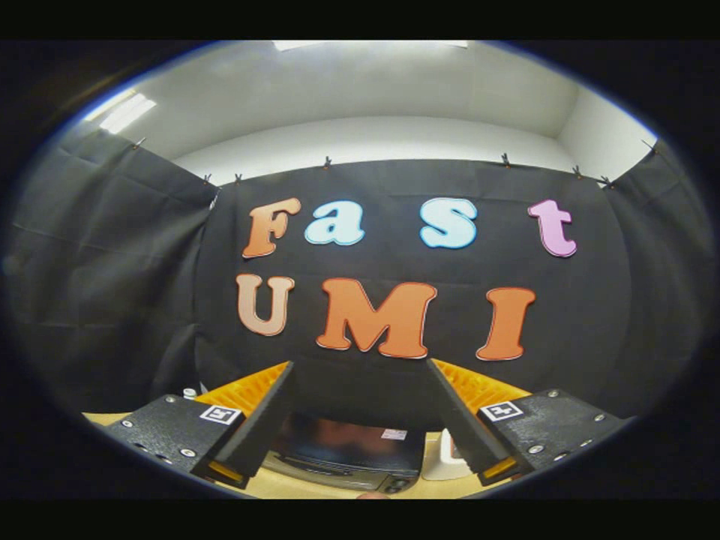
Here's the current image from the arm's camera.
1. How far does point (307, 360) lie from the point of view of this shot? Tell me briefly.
90.7 cm or so.
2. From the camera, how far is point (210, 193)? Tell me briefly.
Point (210, 193) sits about 128.9 cm away.
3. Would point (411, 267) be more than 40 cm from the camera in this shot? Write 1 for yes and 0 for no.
1
